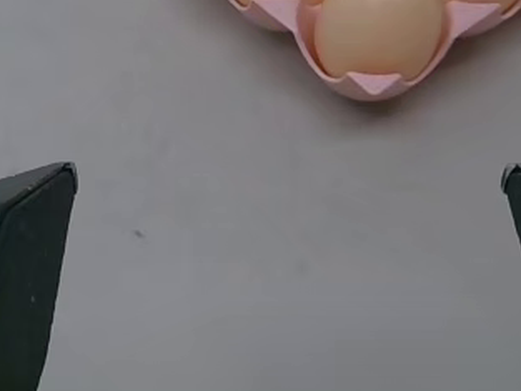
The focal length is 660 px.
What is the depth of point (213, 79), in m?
0.235
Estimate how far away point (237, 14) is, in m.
0.258
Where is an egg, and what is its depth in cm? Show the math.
Pixel: (378, 25)
Edges: (319, 17), (442, 22)
Apparent span = √((442 − 319)² + (22 − 17)²) = 123 px
Physical span ≈ 3.8 cm
Distance = focal length × physical span ÷ apparent span = 660 × 3.8 ÷ 123 = 20.4 cm
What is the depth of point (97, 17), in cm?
25.8
